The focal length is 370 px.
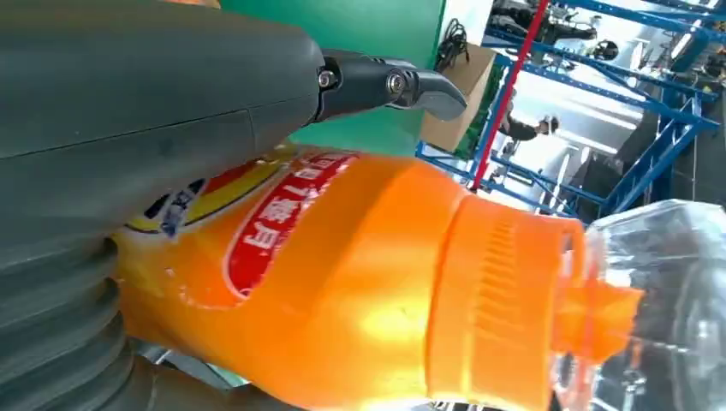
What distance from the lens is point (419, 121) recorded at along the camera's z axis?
1.001 m

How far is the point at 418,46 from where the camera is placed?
73.5 cm
